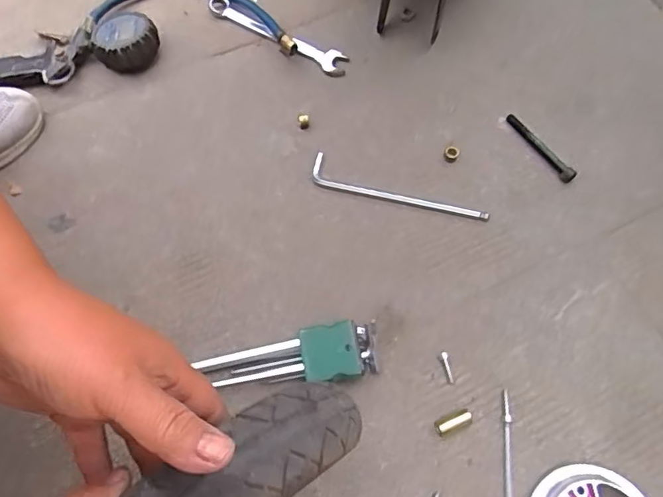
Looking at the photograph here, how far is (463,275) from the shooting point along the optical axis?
51.6 centimetres

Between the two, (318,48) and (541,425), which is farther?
(318,48)

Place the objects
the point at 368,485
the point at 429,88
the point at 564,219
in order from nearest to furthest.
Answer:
the point at 368,485, the point at 564,219, the point at 429,88

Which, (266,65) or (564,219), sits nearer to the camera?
(564,219)

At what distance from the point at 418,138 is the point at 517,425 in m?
0.309

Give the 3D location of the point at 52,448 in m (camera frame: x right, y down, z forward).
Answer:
(-0.237, 0.170, 0.447)

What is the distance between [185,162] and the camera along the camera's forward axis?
563mm

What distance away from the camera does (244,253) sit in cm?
52.2

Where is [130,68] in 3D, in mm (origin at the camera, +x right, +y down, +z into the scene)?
(-232, -209, 610)

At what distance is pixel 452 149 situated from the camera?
56.8 cm

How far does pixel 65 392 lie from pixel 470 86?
533 millimetres

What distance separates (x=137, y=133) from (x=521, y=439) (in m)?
0.491

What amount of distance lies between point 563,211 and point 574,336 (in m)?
0.134

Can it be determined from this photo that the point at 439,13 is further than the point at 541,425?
Yes

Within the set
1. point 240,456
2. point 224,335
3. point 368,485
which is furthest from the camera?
point 224,335

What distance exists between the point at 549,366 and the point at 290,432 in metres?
0.298

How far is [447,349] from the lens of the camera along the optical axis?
48.3cm

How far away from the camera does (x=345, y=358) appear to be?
0.455 m

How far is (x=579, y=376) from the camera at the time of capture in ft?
1.564

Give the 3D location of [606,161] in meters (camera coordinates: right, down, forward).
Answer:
(0.306, -0.097, 0.586)

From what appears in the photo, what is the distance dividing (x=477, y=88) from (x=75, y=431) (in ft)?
1.735

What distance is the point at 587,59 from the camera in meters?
0.638

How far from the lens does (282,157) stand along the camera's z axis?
572mm
